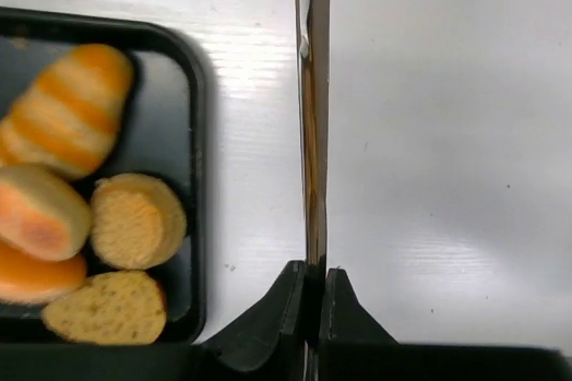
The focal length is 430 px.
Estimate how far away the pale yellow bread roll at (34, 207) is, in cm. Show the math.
True size ≈ 4.9 cm
Opposite edges: (13, 245), (54, 175)
Size in the image = √((54 - 13)² + (245 - 175)²) = 81 px
Distance = focal length · true size / size in the image = 430 · 4.9 / 81 = 26.0 cm
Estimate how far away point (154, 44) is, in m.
0.280
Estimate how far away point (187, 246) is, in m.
0.330
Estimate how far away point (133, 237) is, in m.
0.288
